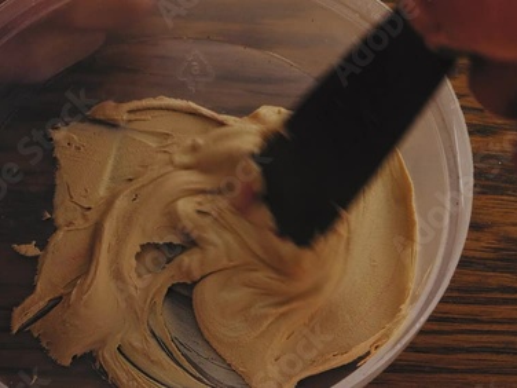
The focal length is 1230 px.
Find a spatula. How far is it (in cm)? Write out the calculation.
Position in the image: (348, 128)
Edges: (277, 224), (417, 35)
Size in the image = √((417 - 277)² + (224 - 35)²) = 235 px
Actual size ≈ 5.2 cm
Depth = focal length · actual size / size in the image = 1230 · 5.2 / 235 = 27.2 cm
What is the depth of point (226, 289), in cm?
27.4
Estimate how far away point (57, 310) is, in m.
0.272
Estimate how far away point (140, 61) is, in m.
0.294
